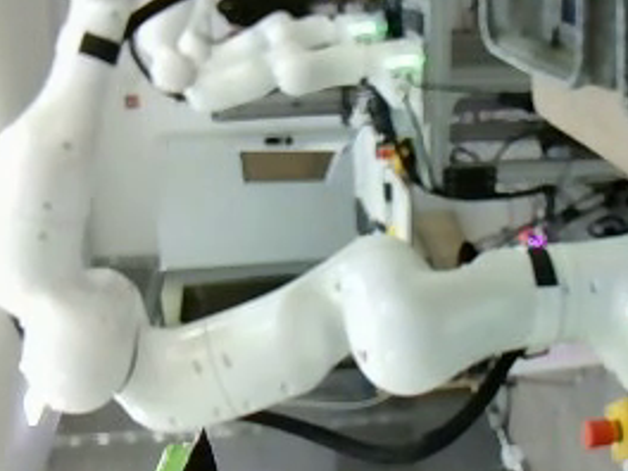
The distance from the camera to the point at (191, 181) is 200 in.
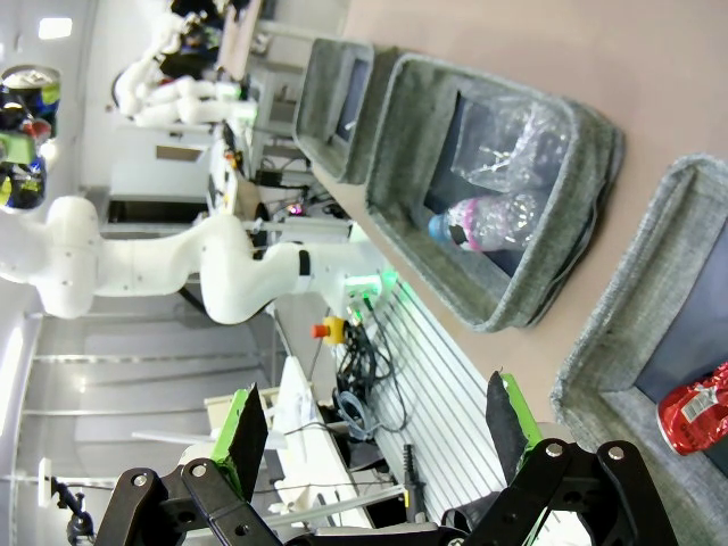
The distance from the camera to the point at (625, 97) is 12 in.
